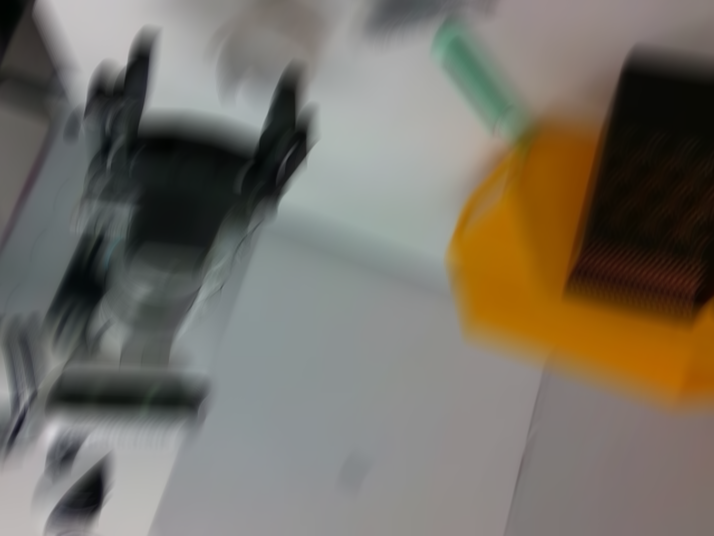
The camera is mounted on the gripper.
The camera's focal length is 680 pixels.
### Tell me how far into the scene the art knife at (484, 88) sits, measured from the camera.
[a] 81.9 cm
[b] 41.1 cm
b

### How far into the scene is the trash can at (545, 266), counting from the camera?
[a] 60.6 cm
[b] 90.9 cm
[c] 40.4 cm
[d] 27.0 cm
c

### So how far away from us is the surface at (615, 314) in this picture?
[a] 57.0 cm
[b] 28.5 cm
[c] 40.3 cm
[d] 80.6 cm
c

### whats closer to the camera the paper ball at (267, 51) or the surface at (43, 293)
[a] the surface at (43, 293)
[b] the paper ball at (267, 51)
b

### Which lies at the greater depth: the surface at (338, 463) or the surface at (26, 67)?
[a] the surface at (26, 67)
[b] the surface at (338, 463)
a

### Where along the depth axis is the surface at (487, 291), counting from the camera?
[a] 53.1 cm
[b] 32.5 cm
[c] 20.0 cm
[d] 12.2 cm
a

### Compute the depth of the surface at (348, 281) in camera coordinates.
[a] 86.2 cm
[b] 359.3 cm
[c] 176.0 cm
a

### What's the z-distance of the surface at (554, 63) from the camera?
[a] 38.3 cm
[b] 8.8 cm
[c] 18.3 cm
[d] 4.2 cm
a

